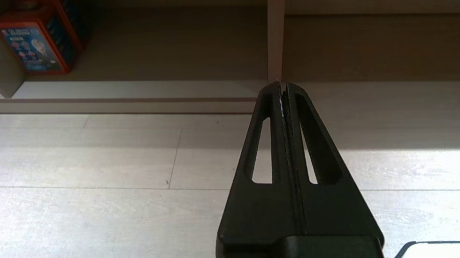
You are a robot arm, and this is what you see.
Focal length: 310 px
**Question:** To pick up the red box at pixel (30, 27), how wide is it across? Tell me briefly.
**Answer:** 6.5 in or so.

